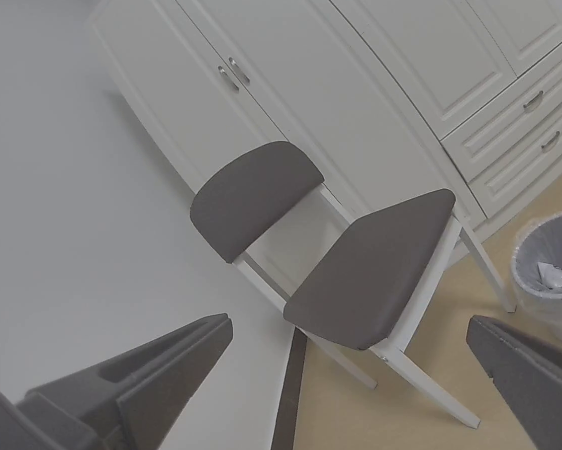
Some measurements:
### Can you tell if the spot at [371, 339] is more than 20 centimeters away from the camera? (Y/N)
Y

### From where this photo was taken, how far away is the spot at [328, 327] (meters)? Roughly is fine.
0.43 meters

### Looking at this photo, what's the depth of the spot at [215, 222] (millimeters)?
660 millimeters

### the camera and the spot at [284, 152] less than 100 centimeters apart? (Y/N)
Y

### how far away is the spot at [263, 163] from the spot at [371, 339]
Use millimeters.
550 millimeters

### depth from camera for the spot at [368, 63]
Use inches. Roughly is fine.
27 inches

